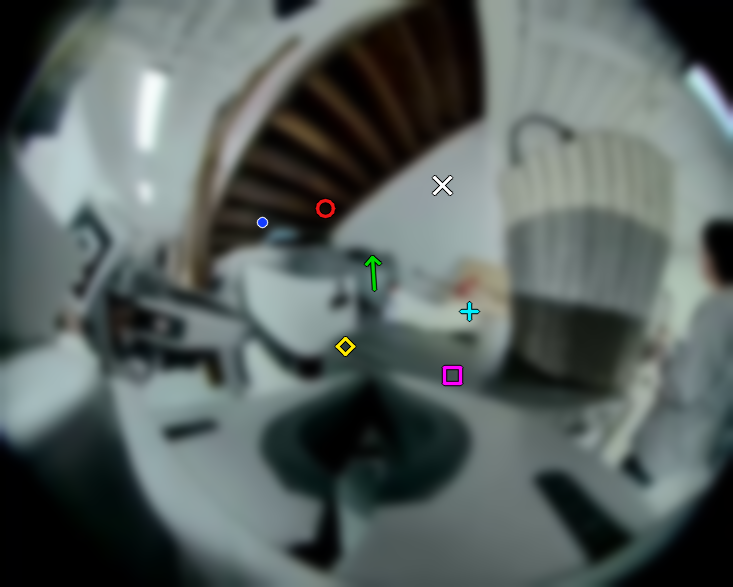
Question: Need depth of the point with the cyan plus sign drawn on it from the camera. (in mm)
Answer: approx. 441 millimeters

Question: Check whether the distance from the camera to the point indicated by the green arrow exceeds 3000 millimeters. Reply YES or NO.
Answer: NO

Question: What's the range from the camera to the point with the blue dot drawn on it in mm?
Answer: approx. 1340 millimeters

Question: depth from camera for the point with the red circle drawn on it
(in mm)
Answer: approx. 1725 millimeters

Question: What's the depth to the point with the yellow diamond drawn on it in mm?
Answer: approx. 343 millimeters

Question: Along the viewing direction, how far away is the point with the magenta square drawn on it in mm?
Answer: approx. 251 millimeters

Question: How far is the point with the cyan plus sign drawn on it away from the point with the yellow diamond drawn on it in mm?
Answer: approx. 345 millimeters

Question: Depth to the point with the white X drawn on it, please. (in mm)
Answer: approx. 1453 millimeters

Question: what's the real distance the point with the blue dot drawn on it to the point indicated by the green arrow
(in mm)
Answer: approx. 1049 millimeters

